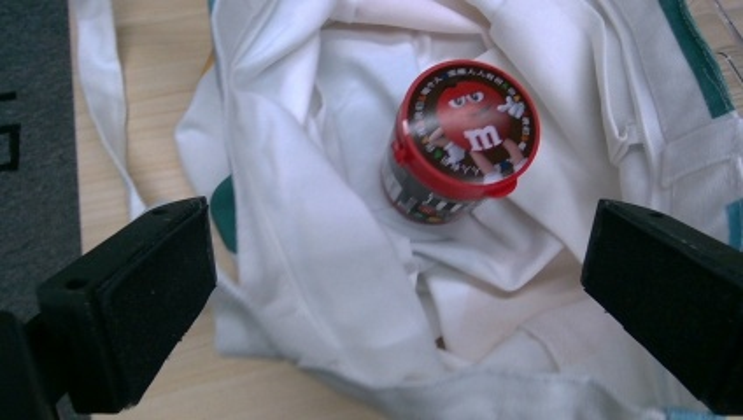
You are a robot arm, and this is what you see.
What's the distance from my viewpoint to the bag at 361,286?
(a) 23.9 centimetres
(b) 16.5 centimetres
b
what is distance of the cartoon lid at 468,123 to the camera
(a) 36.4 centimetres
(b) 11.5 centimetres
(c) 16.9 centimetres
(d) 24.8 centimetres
c
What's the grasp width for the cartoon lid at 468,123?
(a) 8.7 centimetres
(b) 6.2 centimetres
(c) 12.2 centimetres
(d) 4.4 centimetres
b
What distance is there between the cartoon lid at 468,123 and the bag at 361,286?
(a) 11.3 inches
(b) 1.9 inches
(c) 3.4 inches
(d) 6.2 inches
c
